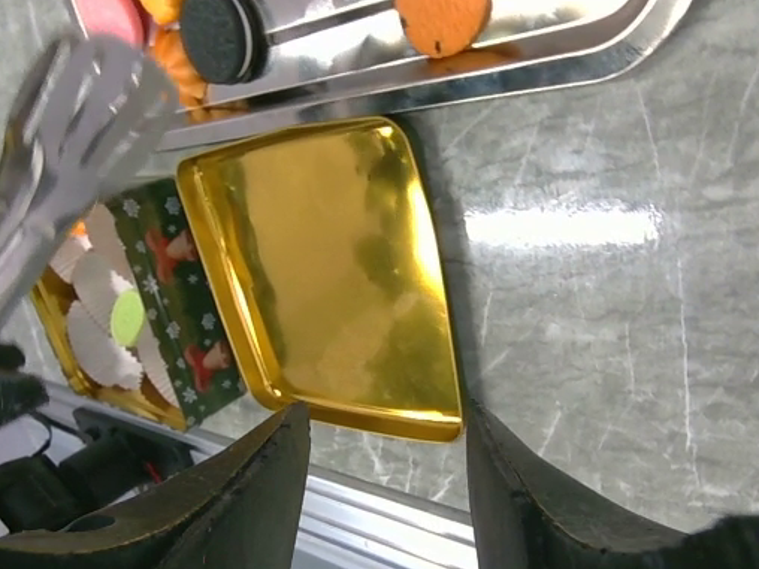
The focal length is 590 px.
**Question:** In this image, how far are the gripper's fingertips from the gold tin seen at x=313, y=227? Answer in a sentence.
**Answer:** Measured at the fingertips, my distance to the gold tin seen at x=313, y=227 is 206 mm.

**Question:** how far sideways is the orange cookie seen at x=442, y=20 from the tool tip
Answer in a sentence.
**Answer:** In the left-right direction, the orange cookie seen at x=442, y=20 is displaced from the claw by 19 mm right.

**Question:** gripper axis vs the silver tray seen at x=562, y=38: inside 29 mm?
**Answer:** no

